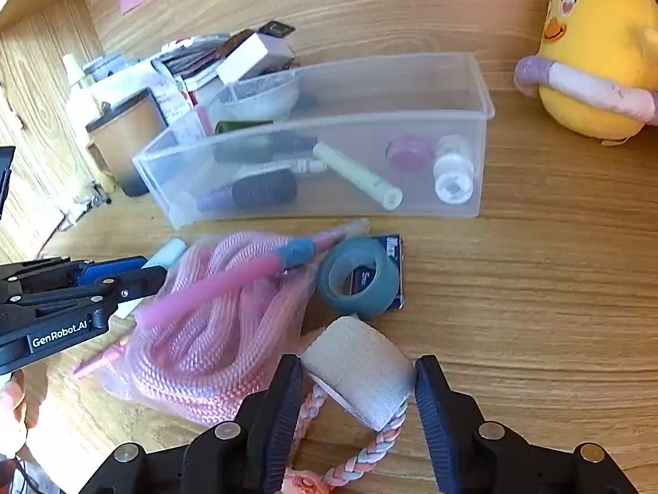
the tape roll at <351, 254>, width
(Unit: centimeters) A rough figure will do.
Just about 4 centimeters.

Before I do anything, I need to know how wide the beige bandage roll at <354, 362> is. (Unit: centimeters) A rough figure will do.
Somewhere near 4 centimeters.

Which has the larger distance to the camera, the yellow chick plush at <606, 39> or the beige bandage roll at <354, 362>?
The farther one is the yellow chick plush.

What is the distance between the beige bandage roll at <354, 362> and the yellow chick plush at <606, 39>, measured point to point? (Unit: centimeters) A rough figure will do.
It comes to 29 centimeters.

